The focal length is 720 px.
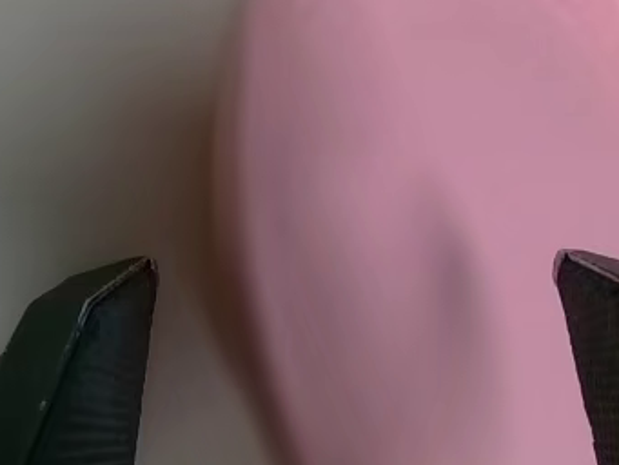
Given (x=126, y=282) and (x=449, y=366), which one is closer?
(x=126, y=282)

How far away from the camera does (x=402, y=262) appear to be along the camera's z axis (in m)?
0.14

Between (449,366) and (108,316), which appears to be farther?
(449,366)

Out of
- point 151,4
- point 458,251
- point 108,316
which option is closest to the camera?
point 108,316

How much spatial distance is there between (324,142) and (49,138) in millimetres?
49

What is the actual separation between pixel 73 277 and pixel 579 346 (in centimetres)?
6.8

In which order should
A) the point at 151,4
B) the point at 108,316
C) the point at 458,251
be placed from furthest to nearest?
the point at 458,251
the point at 151,4
the point at 108,316

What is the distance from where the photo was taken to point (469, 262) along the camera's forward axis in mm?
149

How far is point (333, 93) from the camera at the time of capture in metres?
0.13

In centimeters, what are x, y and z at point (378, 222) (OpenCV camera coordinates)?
(1.3, -0.2, 13.4)

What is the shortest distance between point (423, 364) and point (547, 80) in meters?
0.10

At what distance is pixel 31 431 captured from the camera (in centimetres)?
6.0

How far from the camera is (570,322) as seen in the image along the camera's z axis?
10.1 cm

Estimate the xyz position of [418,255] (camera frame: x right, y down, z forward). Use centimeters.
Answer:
(2.1, 0.4, 13.9)

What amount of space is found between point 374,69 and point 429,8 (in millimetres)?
25

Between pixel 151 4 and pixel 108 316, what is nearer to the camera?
pixel 108 316

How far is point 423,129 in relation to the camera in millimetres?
150

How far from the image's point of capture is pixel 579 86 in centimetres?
20.1

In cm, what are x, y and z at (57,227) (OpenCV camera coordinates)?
(-3.4, -0.1, 9.5)

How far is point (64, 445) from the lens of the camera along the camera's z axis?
0.210ft

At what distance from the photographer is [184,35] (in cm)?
11.7

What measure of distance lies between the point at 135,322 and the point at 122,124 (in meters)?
0.03

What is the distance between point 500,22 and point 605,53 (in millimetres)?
48
